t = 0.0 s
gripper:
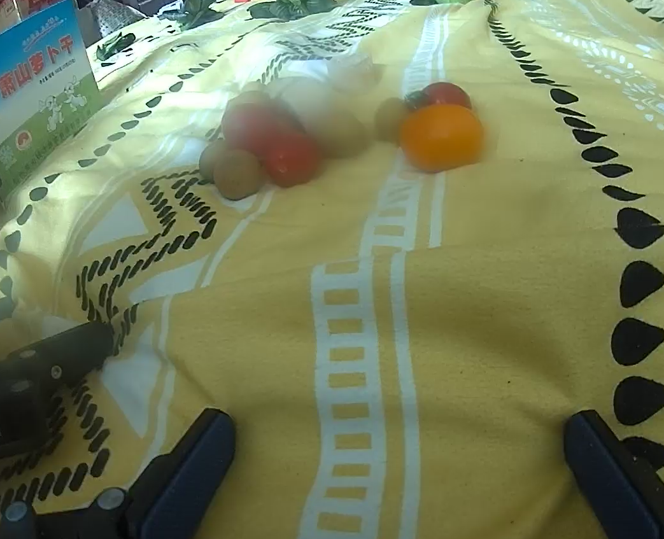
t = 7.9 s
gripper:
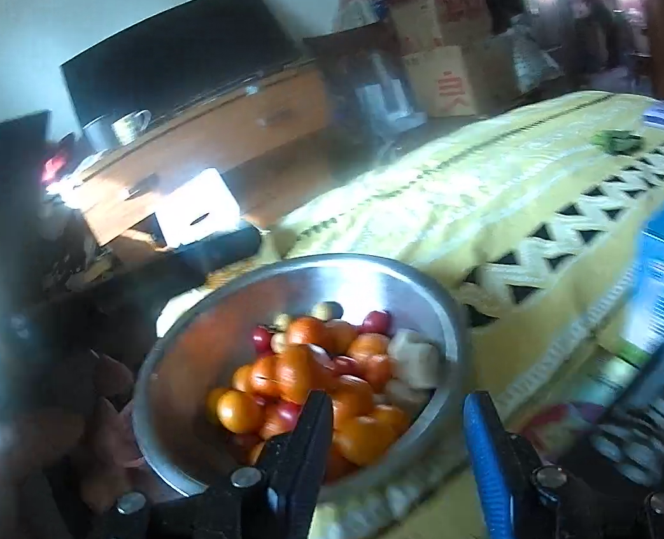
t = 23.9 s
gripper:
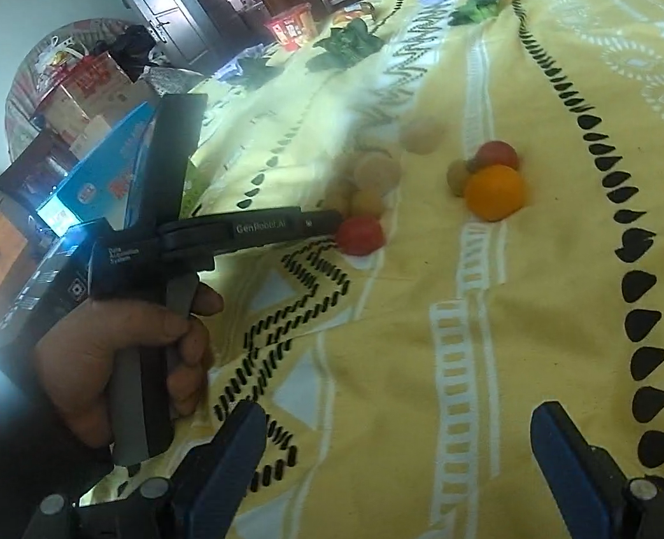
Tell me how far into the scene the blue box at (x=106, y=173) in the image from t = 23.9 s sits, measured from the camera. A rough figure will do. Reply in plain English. 38 cm.
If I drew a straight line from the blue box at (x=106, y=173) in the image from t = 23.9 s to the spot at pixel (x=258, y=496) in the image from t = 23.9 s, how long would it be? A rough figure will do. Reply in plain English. It comes to 38 cm.
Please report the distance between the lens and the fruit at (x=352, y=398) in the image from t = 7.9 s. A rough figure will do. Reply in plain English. The fruit at (x=352, y=398) in the image from t = 7.9 s sits about 27 cm away.
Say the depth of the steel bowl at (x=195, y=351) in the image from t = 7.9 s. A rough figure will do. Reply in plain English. It's about 38 cm away.
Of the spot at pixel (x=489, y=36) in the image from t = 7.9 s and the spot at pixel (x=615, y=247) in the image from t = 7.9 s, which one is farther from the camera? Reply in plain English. Looks like the spot at pixel (x=489, y=36) in the image from t = 7.9 s.
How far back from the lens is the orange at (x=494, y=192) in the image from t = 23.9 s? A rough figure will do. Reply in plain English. Estimated at 21 cm.
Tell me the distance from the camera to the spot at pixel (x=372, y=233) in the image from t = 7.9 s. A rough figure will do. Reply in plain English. I'd say 60 cm.
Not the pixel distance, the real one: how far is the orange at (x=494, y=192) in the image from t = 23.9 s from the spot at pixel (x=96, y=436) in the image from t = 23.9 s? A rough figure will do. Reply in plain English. Estimated: 27 cm.
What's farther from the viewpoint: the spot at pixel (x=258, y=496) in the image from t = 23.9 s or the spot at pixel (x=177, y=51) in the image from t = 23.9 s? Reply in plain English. The farther one is the spot at pixel (x=177, y=51) in the image from t = 23.9 s.
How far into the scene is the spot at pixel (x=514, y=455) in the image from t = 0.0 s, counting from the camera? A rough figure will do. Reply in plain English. Roughly 8 cm from the viewpoint.
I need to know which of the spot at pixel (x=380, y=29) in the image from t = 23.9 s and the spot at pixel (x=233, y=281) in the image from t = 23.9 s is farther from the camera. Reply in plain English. The spot at pixel (x=380, y=29) in the image from t = 23.9 s is the farther one.
